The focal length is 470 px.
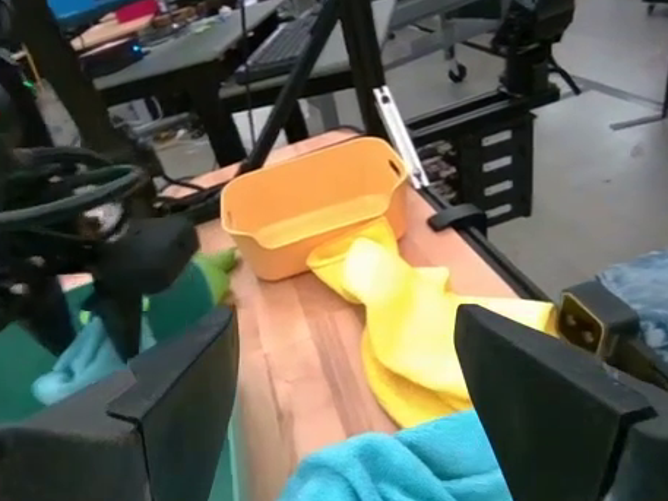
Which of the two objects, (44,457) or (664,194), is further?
(664,194)

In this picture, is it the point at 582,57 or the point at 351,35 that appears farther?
the point at 582,57

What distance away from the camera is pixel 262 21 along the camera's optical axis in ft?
4.233

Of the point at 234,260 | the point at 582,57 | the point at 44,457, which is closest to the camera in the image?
the point at 44,457

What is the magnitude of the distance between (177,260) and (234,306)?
0.834 feet

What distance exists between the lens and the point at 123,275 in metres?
0.255

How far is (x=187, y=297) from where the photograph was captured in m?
0.394

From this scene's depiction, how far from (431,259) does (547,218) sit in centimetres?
167.4

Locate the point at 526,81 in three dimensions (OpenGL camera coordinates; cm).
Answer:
(29.0, 25.6, -73.0)

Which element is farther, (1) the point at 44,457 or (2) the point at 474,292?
(2) the point at 474,292

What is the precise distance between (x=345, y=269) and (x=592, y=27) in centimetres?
441.9

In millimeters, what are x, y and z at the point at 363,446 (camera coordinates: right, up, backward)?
(17, -115, -279)

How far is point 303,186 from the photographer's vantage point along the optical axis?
602 millimetres

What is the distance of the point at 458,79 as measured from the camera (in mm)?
3362

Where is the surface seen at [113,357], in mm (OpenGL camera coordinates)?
(-137, -66, -285)

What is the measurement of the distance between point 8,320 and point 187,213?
451 millimetres

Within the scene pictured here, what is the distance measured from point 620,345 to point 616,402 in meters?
0.309

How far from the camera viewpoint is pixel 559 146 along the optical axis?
2.464 meters

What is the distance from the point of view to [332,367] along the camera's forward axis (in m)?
0.416

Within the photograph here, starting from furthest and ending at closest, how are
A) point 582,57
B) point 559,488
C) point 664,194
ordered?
point 582,57
point 664,194
point 559,488

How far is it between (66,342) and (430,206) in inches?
16.99

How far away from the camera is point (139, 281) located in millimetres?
256

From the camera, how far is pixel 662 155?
217.6 cm
